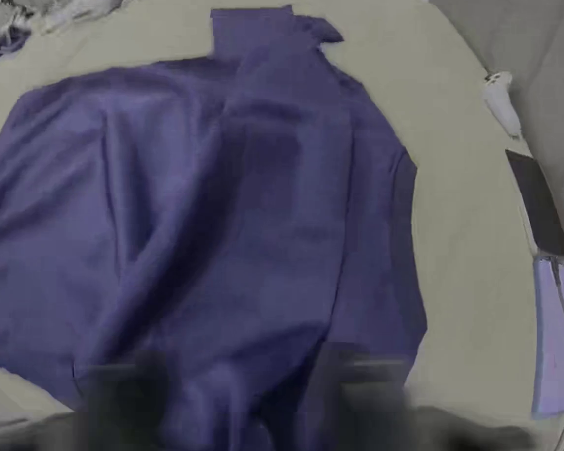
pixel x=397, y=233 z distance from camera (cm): 22
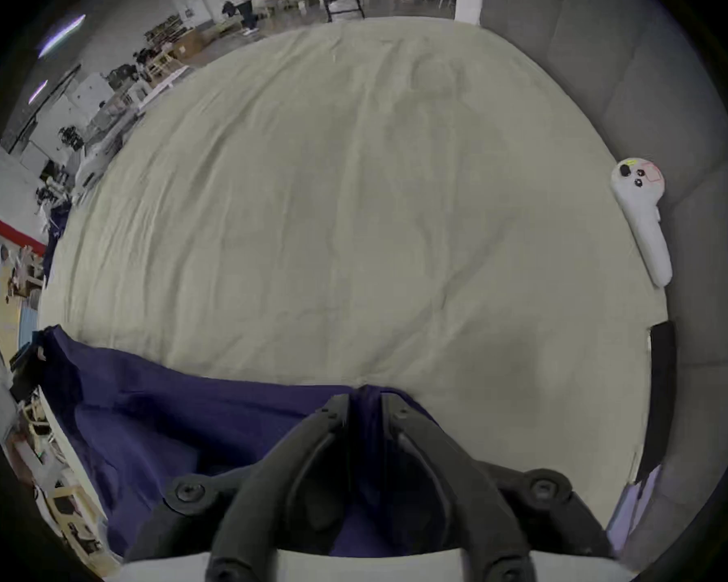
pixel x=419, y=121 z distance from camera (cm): 15
